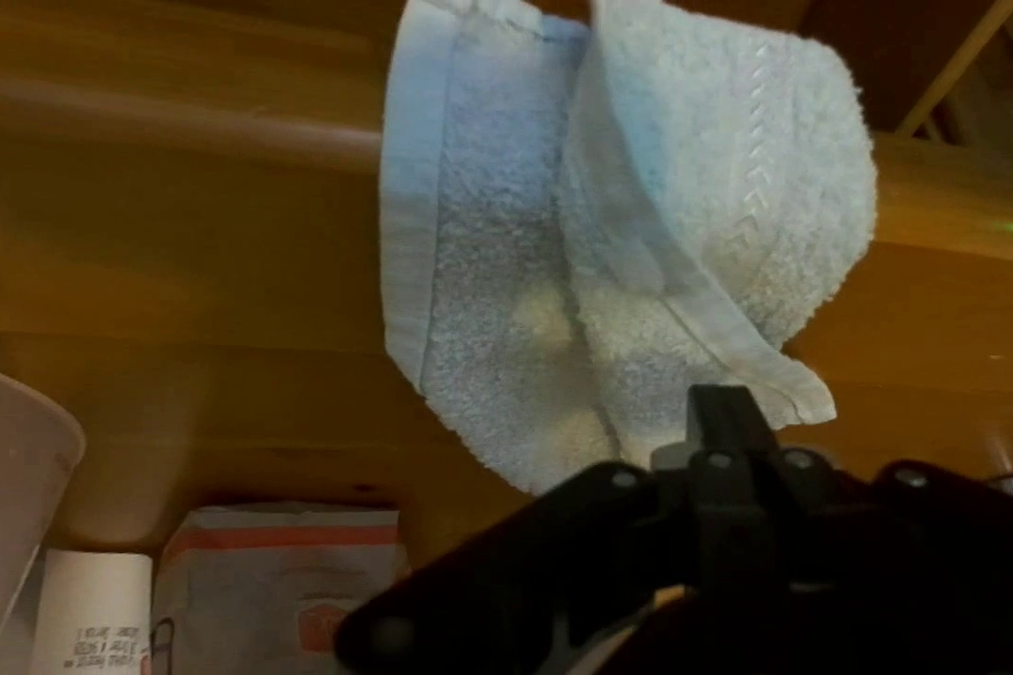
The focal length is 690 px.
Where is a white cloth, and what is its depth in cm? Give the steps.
Location: (713, 181)
Edge pixels: (383, 246), (866, 246)
Apparent size = 866 - 383 = 483 px
Real size ≈ 12.9 cm
Depth = focal length · real size / apparent size = 690 · 12.9 / 483 = 18.4 cm
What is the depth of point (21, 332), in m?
0.189
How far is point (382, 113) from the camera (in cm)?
15.4
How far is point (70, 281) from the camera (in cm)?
17.5
